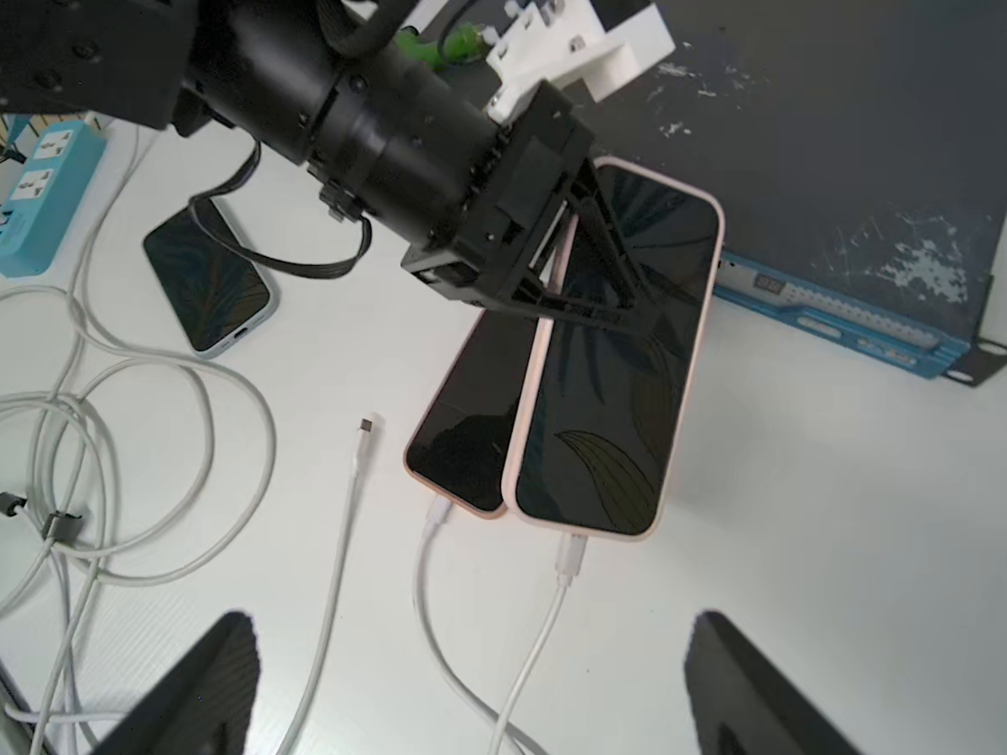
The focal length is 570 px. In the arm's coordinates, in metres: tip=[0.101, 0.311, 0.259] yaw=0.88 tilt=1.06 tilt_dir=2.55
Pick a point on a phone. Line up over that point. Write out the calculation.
Phone: at (617, 415)
Going straight down, the gripper lands at: (550, 695)
Gap right in the image ≈ 0.042 m
Gap up in the image ≈ 0.093 m
Image right, in the arm's axes = (cos(yaw), sin(yaw)) = (cos(0.88), sin(0.88)) = (0.637, 0.771)
Image up, in the arm's axes = (-sin(yaw), cos(yaw)) = (-0.771, 0.637)
Move = gap right × image right + gap up × image up = 0.042 × (0.637, 0.771) + 0.093 × (-0.771, 0.637) = (-0.045, 0.092) m
New position = tip + move = (0.101, 0.311) + (-0.045, 0.092) = (0.056, 0.403) m
Distance to move = √((-0.045)² + 0.092²) = 0.102 m
Lined up already (within 0.02 m)? 0.102 ≥ 0.02, so no
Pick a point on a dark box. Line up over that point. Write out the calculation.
Dark box: at (855, 124)
Going straight down, the gripper lands at: (550, 695)
Gap right in the image ≈ 0.223 m
Gap up in the image ≈ 0.295 m
Image right, in the arm's axes = (cos(yaw), sin(yaw)) = (cos(0.88), sin(0.88)) = (0.637, 0.771)
Image up, in the arm's axes = (-sin(yaw), cos(yaw)) = (-0.771, 0.637)
Move = gap right × image right + gap up × image up = 0.223 × (0.637, 0.771) + 0.295 × (-0.771, 0.637) = (-0.085, 0.360) m
New position = tip + move = (0.101, 0.311) + (-0.085, 0.360) = (0.016, 0.671) m
Distance to move = √((-0.085)² + 0.360²) = 0.370 m
Lined up already (within 0.02 m)? 0.370 ≥ 0.02, so no
